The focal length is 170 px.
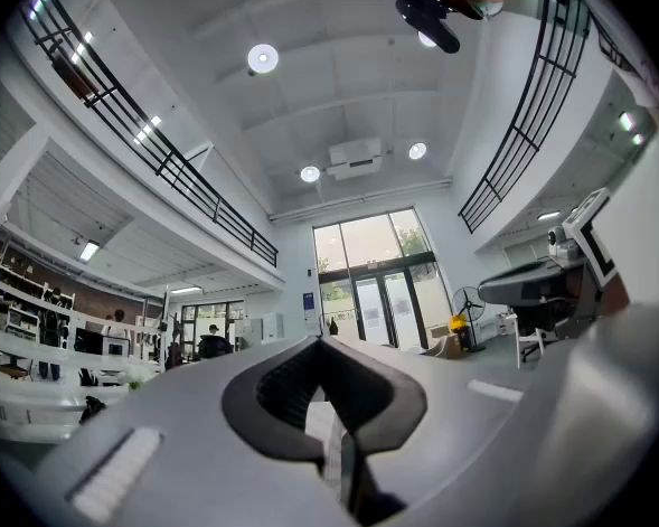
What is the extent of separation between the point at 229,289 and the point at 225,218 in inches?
116.32

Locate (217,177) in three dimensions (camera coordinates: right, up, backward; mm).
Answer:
(-2485, 1916, -3026)

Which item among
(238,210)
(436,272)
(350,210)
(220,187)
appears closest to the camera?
(220,187)

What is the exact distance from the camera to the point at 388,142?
174.76 inches

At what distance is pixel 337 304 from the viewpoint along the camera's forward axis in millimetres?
4789

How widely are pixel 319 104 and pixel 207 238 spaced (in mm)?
4258

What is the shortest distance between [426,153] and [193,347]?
11.03 metres

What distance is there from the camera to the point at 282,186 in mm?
5477

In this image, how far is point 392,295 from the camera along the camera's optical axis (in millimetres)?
4732

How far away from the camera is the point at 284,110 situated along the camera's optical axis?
3345mm

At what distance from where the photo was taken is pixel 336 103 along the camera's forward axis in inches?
127.97

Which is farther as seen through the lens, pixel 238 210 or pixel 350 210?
pixel 350 210

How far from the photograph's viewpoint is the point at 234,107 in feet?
9.48

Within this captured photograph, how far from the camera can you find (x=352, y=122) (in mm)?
3820

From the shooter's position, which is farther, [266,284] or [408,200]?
[408,200]

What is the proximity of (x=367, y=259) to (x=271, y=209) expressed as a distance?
11.679 feet

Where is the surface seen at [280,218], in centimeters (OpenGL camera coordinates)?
(-169.3, 154.5, -551.3)

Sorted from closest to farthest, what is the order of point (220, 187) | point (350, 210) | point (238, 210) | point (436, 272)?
point (220, 187), point (238, 210), point (436, 272), point (350, 210)

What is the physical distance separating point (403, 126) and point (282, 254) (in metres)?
5.58

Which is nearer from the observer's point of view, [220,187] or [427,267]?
[220,187]

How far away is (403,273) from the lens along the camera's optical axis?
4.91m

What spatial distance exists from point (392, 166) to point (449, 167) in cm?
206.4

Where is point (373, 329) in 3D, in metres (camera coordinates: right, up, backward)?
(1.210, -1.826, -4.460)
